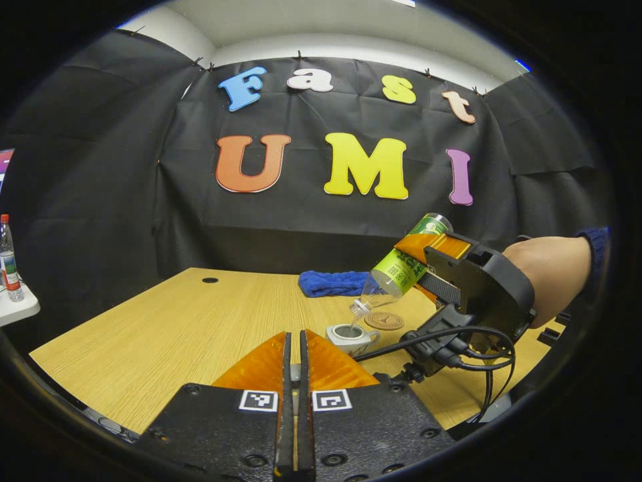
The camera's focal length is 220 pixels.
Tell me the distance from the viewpoint to the spot at pixel <132, 350>. No need to be exact.
=> 0.18 m
Which sits in front relative to the camera, the spot at pixel <247, 175> or the spot at pixel <387, 389>?
=> the spot at pixel <387, 389>
Estimate the camera's range to the spot at pixel <312, 181>. No need to be exact.
=> 0.79 m
Depth of the spot at pixel <252, 169> from the viewer? No need to be exact.
=> 0.77 m
What's the depth of the spot at pixel <208, 276> in this frame? No need to be exact.
=> 0.63 m
Is the spot at pixel <358, 195> out past 0.42 m from the camera? Write 1 for yes and 0 for no.
=> 1
